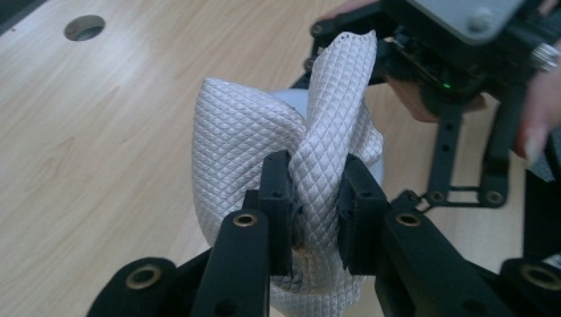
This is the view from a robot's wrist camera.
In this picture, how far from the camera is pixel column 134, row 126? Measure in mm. 289 mm.
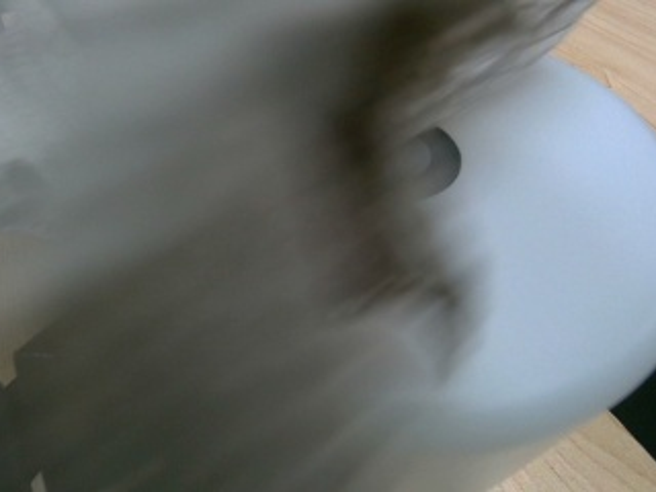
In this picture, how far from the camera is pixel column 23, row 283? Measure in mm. 198 mm.
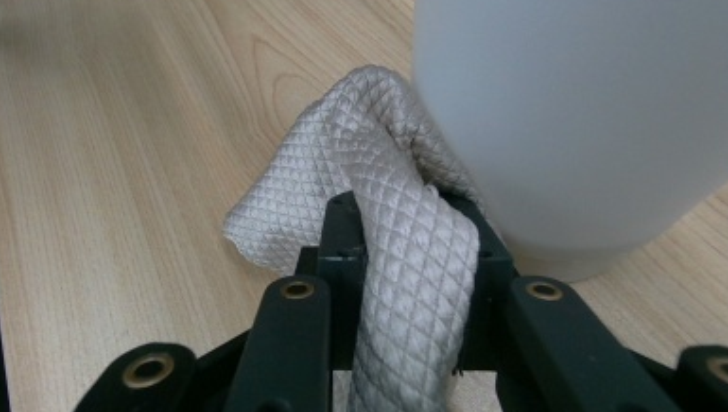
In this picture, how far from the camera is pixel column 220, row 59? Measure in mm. 189 mm.
